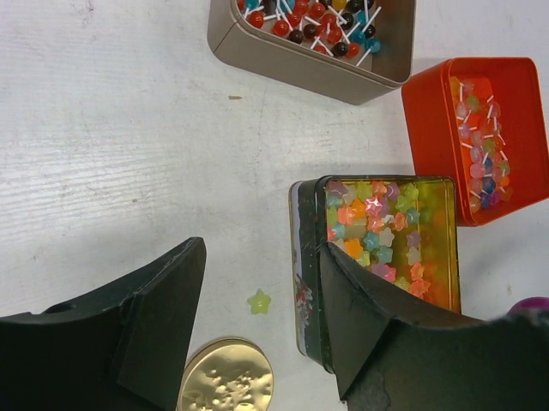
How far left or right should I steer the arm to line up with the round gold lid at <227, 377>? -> left 1.3 inches
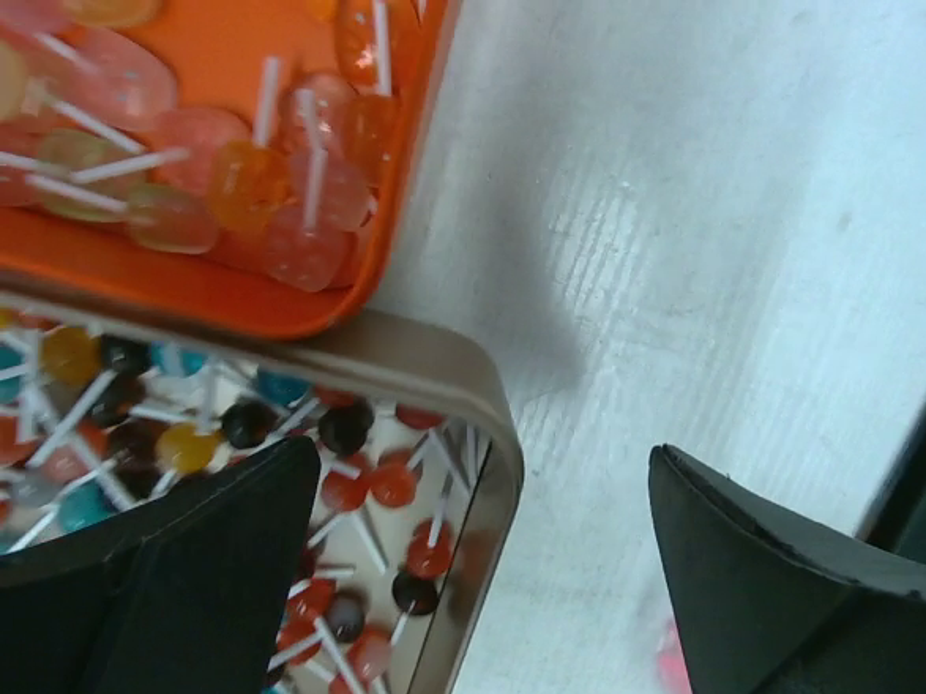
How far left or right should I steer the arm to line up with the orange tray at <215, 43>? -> left 2.7 inches
